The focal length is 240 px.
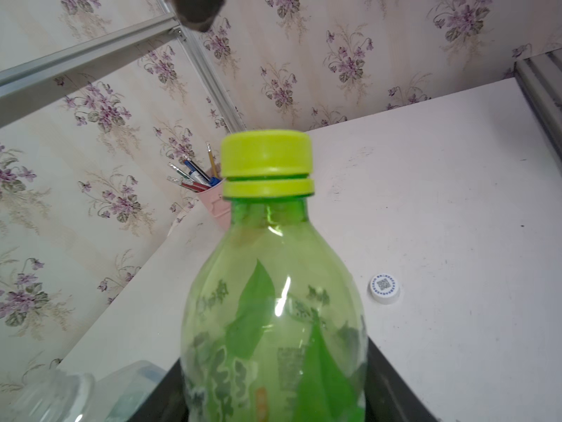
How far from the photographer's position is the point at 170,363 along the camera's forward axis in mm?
327

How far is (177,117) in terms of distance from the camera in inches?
27.14

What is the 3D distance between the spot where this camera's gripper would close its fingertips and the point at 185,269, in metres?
0.417

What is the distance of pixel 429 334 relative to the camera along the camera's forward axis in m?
0.222

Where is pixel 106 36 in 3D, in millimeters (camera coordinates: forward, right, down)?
(519, -384, -360)

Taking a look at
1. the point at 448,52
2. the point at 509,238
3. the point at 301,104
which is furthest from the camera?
the point at 301,104

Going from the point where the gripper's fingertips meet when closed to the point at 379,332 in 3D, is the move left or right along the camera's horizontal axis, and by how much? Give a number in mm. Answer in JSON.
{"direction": "right", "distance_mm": 100}

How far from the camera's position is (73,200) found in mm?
489

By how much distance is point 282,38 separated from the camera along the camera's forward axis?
0.623 m

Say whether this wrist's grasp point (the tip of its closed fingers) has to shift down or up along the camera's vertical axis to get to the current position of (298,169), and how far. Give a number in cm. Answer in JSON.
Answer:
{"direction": "up", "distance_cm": 6.1}

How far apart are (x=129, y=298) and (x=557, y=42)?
94.6 centimetres

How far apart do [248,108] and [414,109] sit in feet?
1.665

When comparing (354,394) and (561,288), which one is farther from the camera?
(561,288)

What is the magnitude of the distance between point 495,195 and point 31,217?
74.0cm

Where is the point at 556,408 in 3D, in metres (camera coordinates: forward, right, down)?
(0.162, 0.189, 0.126)

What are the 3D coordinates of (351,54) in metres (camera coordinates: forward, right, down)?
(0.584, 0.176, -0.365)

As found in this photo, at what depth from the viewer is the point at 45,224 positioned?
0.451 m

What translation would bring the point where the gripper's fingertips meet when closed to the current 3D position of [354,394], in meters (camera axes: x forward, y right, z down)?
(-0.032, 0.019, -0.003)

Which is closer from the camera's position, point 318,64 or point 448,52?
point 448,52

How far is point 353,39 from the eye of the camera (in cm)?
56.3

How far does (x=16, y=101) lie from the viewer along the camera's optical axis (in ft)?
1.426

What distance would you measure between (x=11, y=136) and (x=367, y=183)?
0.643 m

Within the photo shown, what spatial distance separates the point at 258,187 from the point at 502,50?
680 mm

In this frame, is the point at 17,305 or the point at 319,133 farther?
the point at 319,133

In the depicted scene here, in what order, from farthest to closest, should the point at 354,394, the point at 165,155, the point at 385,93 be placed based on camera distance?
the point at 165,155
the point at 385,93
the point at 354,394

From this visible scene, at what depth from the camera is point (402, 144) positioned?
0.447 meters

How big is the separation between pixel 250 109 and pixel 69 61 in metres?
0.461
